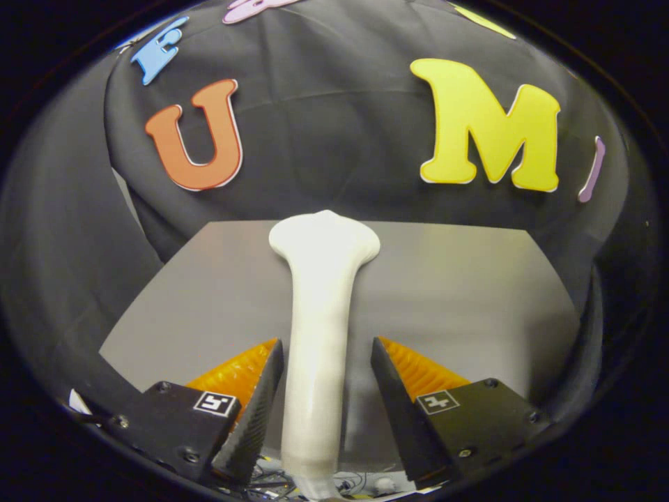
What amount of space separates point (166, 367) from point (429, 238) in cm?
26.7

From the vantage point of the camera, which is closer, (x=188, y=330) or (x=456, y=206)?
(x=188, y=330)

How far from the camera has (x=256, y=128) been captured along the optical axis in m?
0.327

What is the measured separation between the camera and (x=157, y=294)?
17.4 centimetres

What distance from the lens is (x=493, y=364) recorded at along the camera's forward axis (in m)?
0.096

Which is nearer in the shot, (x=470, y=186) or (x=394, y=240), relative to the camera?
(x=394, y=240)

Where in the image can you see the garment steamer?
(320, 328)

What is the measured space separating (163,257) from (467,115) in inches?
35.22

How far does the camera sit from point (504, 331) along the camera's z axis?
0.368 ft

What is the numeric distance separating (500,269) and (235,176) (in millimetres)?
459

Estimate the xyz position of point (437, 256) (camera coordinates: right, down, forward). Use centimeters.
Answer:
(9.3, 0.6, 18.9)

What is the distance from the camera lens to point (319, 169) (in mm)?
379

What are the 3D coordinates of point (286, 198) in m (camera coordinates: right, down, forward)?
(-0.093, -0.119, 0.423)

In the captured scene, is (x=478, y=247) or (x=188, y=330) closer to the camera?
(x=188, y=330)

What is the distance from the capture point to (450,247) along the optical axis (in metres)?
0.198

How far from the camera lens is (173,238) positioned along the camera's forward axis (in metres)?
0.515

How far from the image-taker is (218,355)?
123 mm

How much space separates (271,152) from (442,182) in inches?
12.78
